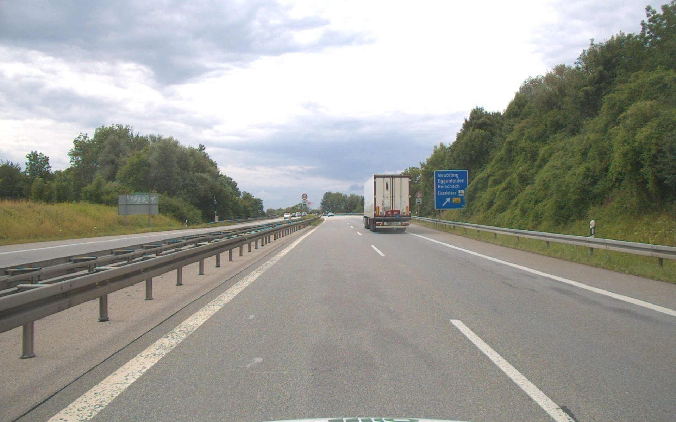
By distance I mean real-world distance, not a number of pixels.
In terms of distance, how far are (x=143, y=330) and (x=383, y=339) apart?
304 centimetres

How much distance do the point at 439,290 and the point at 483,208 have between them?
131ft

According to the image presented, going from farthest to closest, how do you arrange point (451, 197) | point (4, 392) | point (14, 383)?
point (451, 197)
point (14, 383)
point (4, 392)

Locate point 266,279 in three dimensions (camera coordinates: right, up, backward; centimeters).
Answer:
(-174, -155, -1287)

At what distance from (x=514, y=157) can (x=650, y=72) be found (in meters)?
20.7

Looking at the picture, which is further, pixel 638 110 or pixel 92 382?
pixel 638 110

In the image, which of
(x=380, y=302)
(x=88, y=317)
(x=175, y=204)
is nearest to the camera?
(x=88, y=317)

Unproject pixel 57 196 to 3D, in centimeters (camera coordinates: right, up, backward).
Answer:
(-2849, 101, -5660)

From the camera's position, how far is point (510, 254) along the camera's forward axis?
21.4 metres

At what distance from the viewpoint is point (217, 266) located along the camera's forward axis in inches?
630

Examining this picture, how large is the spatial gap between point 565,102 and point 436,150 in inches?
1367

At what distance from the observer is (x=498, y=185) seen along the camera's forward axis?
4970 centimetres

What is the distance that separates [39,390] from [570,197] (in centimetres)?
2960

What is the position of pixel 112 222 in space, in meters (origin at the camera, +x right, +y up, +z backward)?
(-21.94, -1.33, -53.96)

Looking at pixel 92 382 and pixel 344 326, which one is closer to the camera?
pixel 92 382

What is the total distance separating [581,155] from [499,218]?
37.3 ft

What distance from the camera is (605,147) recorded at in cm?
2972

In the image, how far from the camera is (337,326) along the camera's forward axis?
7646mm

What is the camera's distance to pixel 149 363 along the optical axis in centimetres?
571

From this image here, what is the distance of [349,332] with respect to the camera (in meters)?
7.23

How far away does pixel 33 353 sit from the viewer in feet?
19.9

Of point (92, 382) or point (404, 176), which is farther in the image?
point (404, 176)

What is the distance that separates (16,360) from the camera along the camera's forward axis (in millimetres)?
6080
